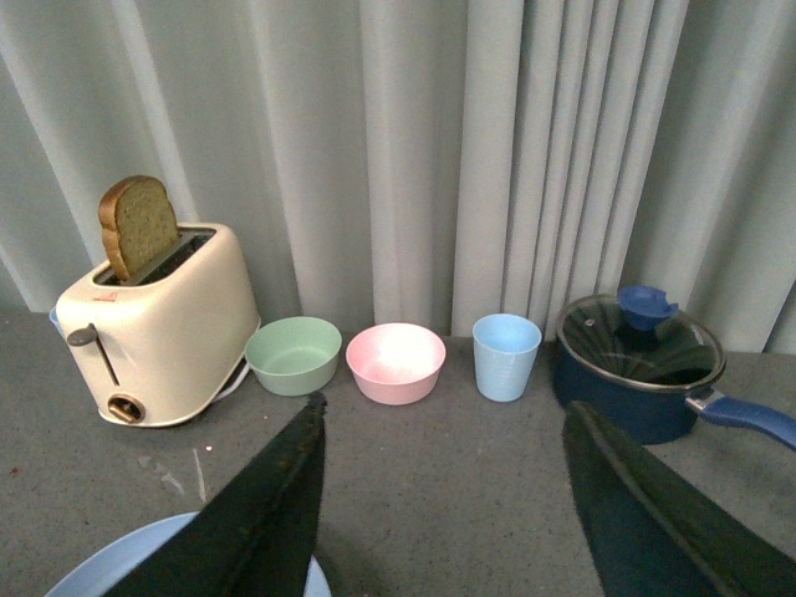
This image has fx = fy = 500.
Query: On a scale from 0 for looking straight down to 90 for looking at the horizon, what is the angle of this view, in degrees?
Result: 59
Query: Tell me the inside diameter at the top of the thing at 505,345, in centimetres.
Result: 7
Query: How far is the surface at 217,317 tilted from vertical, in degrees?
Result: 4
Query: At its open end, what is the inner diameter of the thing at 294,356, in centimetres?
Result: 11
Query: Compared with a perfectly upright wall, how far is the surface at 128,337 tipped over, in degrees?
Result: 5
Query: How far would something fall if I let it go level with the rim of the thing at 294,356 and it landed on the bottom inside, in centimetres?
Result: 4
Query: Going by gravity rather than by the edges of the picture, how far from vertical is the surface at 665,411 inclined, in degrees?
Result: 3
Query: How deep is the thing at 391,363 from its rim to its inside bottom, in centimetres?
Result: 4
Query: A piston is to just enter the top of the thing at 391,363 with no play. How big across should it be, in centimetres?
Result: 11
